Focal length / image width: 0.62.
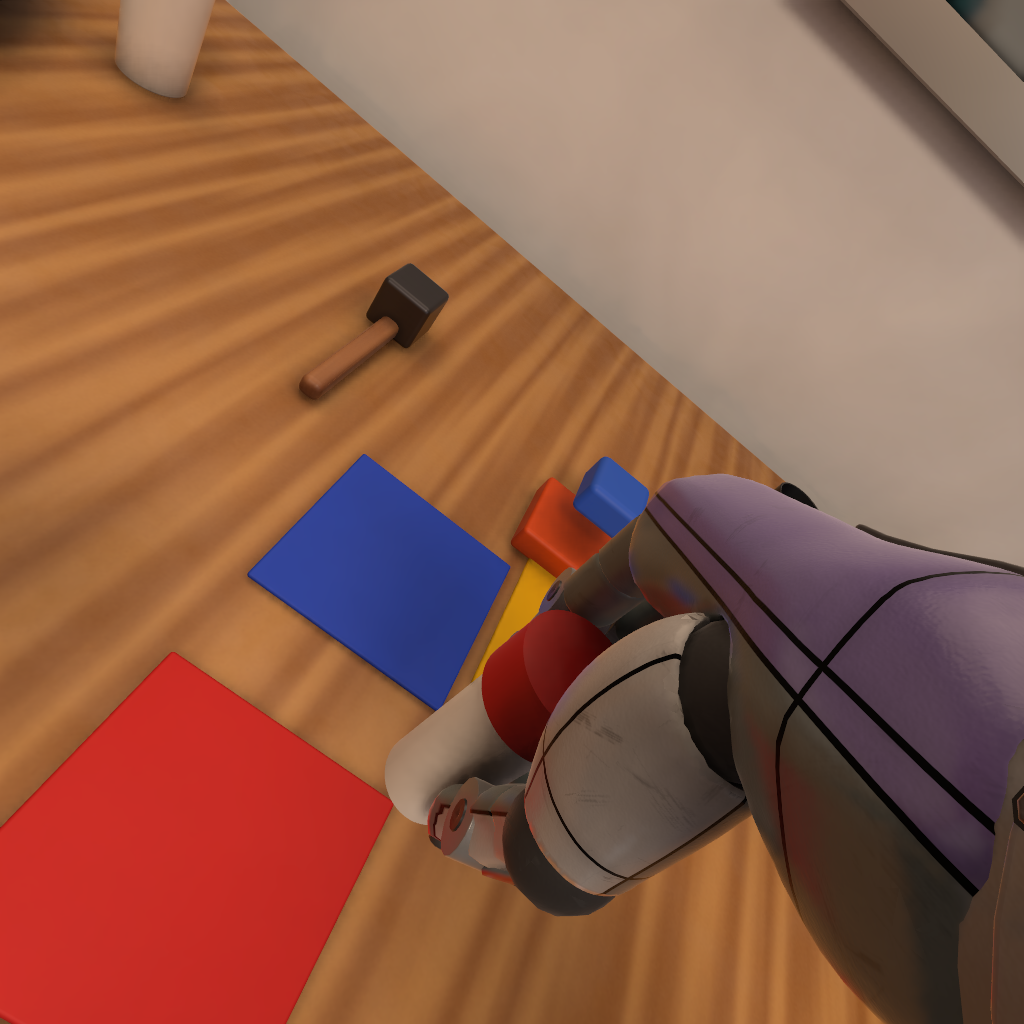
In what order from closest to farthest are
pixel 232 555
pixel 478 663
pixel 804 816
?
pixel 804 816
pixel 232 555
pixel 478 663

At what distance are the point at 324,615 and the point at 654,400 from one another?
56.2 centimetres

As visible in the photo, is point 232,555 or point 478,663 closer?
point 232,555

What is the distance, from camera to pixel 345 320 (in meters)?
0.562

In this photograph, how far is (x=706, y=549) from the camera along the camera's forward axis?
102 millimetres

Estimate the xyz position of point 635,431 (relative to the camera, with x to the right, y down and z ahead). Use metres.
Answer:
(0.142, -0.092, 0.746)

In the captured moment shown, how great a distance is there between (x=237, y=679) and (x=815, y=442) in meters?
0.865

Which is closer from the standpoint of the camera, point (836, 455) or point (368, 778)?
point (368, 778)

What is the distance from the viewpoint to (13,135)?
46.8cm

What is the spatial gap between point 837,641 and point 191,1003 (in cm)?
30.6

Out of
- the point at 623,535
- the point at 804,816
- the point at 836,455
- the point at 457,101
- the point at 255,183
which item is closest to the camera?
the point at 804,816

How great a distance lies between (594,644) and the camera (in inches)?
5.97

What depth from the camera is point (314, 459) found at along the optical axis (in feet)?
1.491

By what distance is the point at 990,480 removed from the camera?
901 millimetres

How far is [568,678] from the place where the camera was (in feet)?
0.460

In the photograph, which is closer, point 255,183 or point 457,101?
point 255,183

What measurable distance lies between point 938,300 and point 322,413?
0.758 meters

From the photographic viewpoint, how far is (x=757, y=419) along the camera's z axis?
955 millimetres

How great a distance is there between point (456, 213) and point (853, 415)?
0.603m

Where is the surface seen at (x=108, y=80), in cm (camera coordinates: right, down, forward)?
(-35.1, -37.6, 56.6)

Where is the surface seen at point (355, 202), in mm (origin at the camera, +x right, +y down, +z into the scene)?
(-165, -326, 684)

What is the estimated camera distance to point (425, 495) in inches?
19.53

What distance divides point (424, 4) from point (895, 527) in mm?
958
